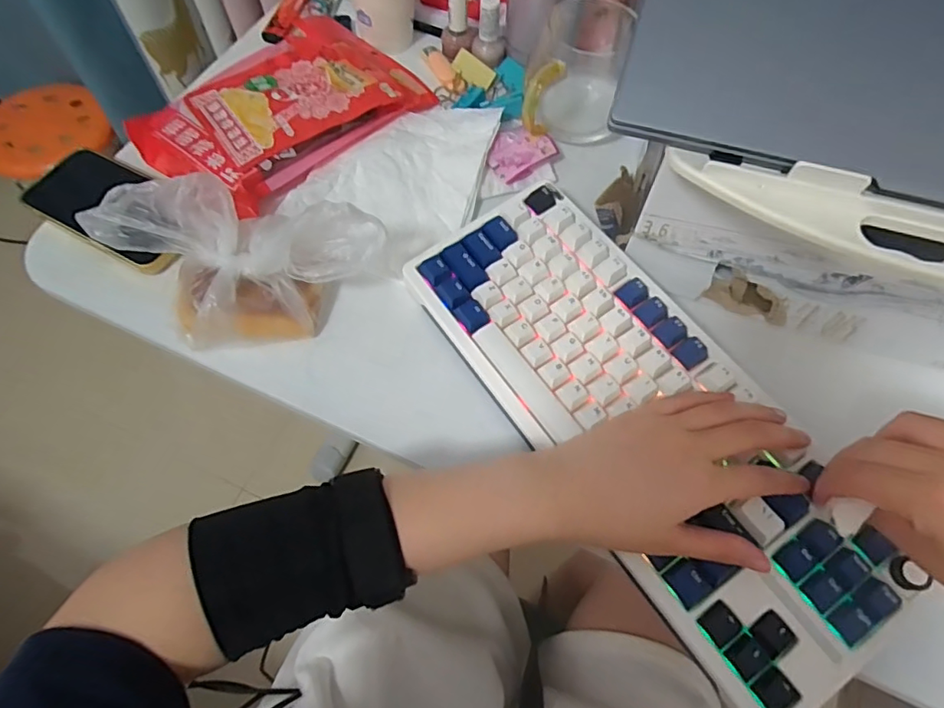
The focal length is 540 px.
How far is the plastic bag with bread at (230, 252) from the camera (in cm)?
38.0
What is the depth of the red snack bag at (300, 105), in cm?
48.6
